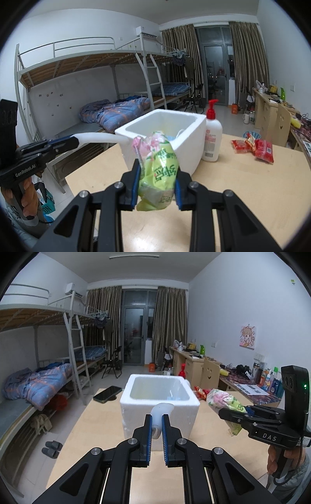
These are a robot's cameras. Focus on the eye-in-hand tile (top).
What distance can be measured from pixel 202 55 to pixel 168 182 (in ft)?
13.156

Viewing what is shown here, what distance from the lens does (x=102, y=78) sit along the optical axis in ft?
7.182

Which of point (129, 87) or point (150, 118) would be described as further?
point (129, 87)

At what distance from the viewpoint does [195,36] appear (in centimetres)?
260.3

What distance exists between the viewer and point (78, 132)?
4.869 feet

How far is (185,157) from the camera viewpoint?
0.232m

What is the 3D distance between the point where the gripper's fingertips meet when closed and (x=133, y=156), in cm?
15.5

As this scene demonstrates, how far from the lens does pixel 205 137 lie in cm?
33.3

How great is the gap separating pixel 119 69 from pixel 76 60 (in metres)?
1.453

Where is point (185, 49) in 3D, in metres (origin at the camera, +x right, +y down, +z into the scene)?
(0.899, -2.506, 2.901)

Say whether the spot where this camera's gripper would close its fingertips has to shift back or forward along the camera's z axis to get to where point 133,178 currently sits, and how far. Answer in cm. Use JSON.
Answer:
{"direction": "back", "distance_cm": 4.2}

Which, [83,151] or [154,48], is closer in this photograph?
[83,151]

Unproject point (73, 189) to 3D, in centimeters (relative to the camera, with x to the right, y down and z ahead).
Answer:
(-27.9, 19.6, 29.8)

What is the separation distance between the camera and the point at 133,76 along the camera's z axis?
2816mm

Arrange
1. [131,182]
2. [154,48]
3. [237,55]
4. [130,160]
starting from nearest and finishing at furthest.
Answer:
[131,182], [130,160], [237,55], [154,48]

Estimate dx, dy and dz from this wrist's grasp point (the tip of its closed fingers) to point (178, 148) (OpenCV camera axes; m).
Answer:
(0.037, -0.008, 0.066)

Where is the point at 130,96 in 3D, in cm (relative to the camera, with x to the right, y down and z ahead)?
(-49.9, -69.7, 222.8)

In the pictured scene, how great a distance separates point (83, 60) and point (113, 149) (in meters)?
1.518

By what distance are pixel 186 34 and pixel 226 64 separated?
5.059 feet

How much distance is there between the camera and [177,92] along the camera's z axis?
3018 millimetres

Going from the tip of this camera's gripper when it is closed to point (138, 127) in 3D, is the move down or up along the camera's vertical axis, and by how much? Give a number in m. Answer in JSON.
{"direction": "up", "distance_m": 0.051}

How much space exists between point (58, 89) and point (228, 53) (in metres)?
4.313

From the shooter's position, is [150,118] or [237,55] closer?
[150,118]

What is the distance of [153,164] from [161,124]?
29.6cm

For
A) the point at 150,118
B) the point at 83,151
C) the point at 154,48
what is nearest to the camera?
the point at 150,118

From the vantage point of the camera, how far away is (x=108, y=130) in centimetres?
139.8

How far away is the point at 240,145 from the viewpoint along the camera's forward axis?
36.9 centimetres
